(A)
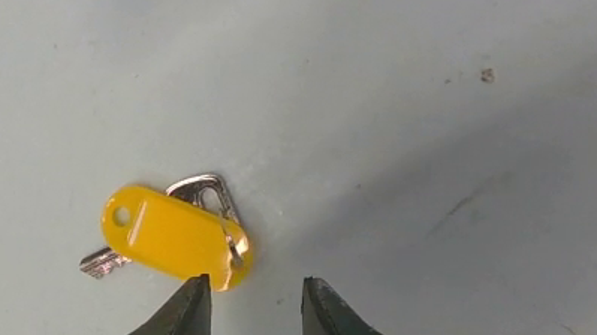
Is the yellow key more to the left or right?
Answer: Left.
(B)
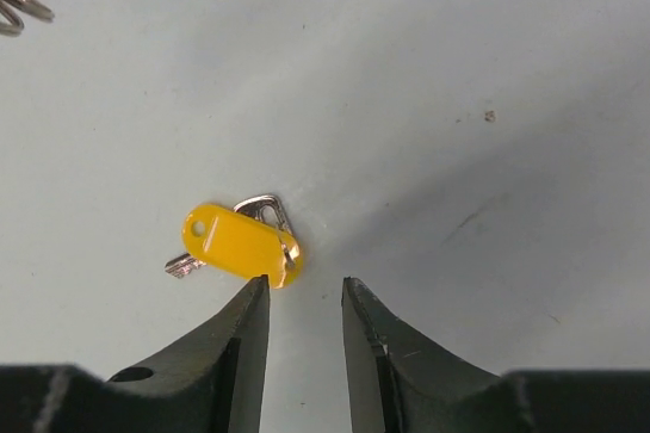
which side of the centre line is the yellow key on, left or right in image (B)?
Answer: Left.
